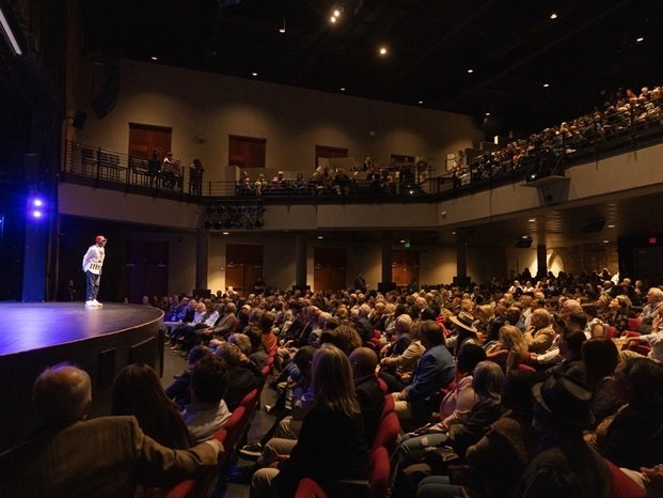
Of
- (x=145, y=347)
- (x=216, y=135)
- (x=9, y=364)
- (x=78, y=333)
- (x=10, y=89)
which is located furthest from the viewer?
(x=216, y=135)

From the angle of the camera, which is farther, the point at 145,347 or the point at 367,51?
the point at 367,51

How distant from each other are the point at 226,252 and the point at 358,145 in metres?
6.83

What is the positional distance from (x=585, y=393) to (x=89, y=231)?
16536 mm

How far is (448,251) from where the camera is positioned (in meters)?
22.5

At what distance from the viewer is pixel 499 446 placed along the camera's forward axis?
212cm

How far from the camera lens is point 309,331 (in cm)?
713

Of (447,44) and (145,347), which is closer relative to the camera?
(145,347)

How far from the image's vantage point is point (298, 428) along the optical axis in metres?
3.39

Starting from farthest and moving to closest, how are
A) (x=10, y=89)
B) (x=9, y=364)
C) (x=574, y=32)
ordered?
1. (x=574, y=32)
2. (x=10, y=89)
3. (x=9, y=364)

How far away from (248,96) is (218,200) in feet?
16.2

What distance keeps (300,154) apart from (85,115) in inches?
300

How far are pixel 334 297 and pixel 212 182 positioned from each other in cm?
901

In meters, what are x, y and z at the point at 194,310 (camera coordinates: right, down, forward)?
(-3.14, 1.41, 11.60)

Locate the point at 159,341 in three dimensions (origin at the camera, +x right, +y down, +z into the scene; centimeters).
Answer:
(-231, 124, 679)

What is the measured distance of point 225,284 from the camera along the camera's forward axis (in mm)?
18847

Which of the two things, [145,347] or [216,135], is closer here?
[145,347]

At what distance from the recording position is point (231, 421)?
2.66m

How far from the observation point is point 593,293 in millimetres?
9530

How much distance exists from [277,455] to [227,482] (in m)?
0.74

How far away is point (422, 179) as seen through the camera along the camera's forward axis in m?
17.7

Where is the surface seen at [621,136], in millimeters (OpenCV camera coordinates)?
(5788, -2246, 9916)

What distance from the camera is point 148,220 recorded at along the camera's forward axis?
14759 mm
